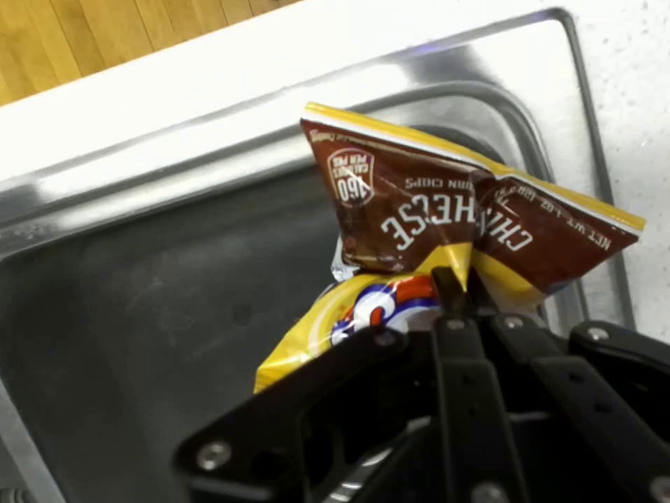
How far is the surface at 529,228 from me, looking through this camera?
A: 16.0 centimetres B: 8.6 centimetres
A: 16.0 centimetres
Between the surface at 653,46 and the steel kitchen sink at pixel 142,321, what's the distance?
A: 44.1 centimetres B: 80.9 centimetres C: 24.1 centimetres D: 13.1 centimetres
A: 44.1 centimetres
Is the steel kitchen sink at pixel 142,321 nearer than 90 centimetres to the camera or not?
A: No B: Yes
B: Yes
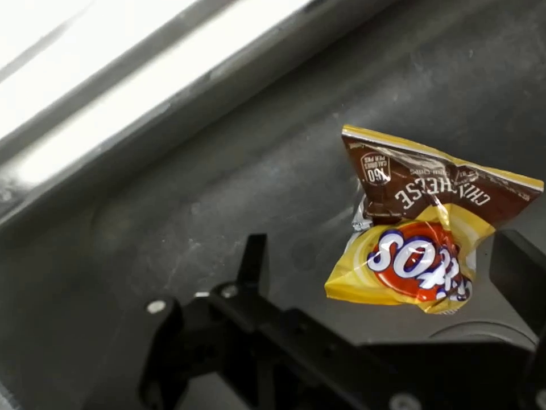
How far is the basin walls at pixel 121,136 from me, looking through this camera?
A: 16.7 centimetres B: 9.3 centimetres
A: 16.7 centimetres
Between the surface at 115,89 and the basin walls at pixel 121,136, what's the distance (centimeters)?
1.9 centimetres
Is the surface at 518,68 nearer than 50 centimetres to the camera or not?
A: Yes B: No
A: Yes
